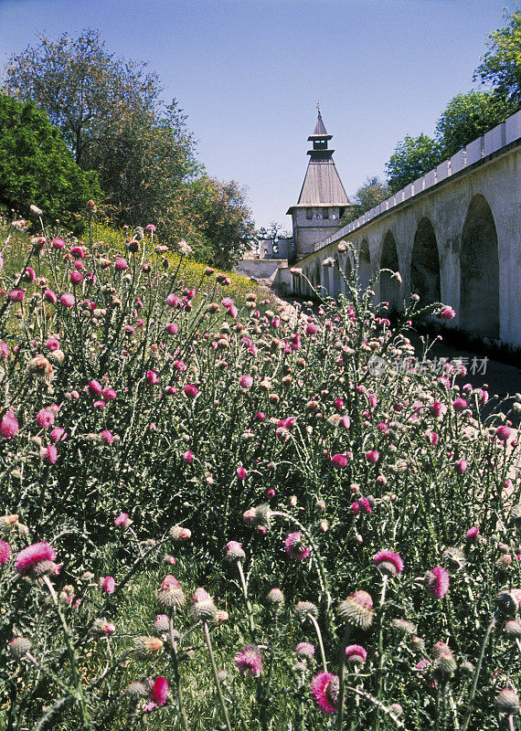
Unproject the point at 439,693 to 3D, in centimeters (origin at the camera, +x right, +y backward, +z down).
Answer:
(35, -109, 65)

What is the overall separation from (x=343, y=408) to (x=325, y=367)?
1.84 ft

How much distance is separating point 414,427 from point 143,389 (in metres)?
1.15

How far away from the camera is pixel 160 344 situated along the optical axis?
2.97m

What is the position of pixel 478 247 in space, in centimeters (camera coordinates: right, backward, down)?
(447, -1130, -243)

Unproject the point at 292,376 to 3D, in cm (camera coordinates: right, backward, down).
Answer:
(16, -270, 5)

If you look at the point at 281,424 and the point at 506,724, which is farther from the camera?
the point at 281,424

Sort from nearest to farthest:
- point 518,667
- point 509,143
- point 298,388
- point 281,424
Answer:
point 518,667
point 281,424
point 298,388
point 509,143

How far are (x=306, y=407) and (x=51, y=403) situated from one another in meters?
1.02

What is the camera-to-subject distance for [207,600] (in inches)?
41.0

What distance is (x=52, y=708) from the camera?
37.8 inches

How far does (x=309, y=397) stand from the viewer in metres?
2.70

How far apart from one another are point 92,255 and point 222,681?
223cm

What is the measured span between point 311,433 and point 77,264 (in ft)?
4.30

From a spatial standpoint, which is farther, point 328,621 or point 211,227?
point 211,227

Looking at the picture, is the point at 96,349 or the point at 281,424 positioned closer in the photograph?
the point at 281,424

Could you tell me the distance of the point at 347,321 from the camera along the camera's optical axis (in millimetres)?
2336

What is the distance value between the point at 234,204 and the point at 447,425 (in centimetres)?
3186

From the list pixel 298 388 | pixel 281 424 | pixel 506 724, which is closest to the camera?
pixel 506 724

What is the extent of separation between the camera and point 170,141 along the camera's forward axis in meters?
20.4

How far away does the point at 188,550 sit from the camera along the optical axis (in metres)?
2.44

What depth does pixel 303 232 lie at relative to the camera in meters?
50.1

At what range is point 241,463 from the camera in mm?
2361
